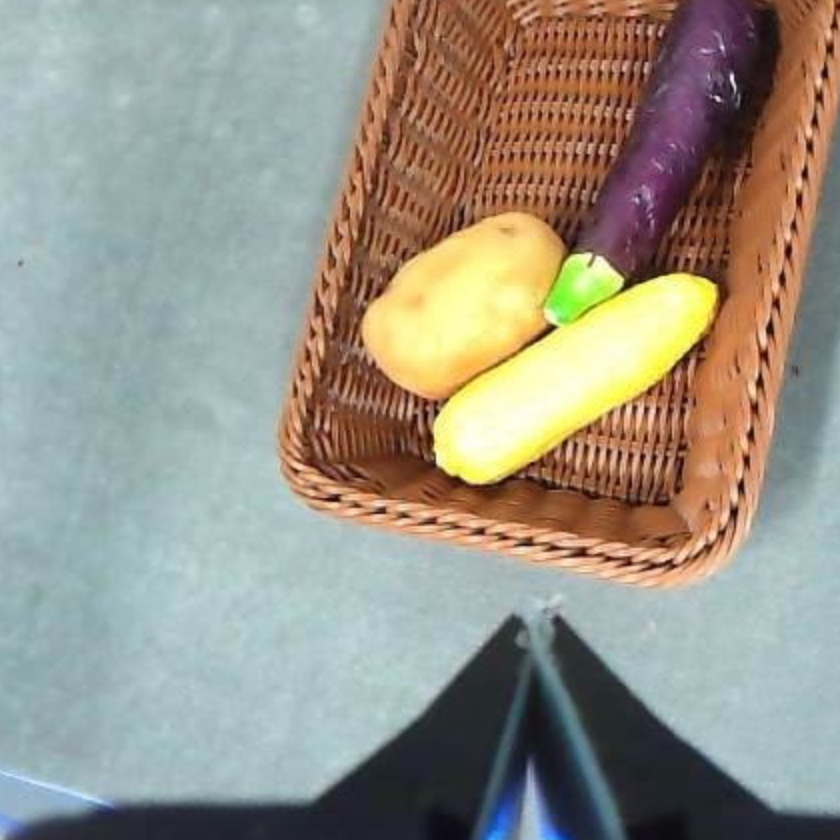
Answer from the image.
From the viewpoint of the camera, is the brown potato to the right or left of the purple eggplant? Left
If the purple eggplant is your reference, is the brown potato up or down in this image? Down
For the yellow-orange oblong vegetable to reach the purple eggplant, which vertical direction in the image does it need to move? Up
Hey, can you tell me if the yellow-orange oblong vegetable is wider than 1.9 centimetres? Yes
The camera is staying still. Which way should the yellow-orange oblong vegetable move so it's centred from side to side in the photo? Left
